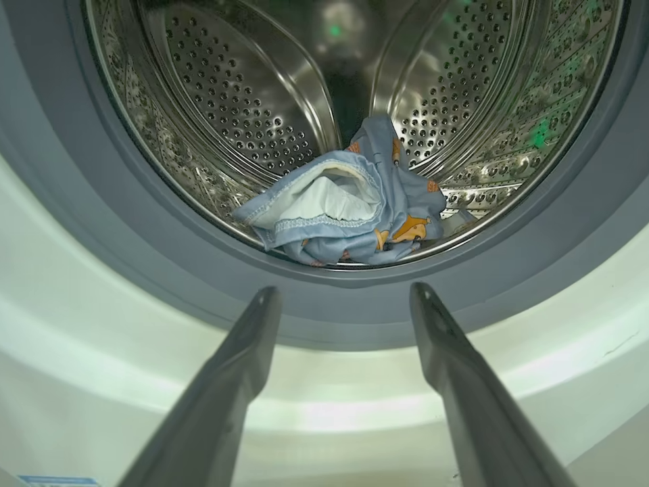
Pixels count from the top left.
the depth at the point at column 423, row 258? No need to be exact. 26 cm.
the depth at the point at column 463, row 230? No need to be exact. 26 cm.
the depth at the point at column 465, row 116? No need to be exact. 42 cm.
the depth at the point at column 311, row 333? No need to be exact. 21 cm.
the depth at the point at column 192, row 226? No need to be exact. 21 cm.
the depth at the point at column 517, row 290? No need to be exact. 20 cm.
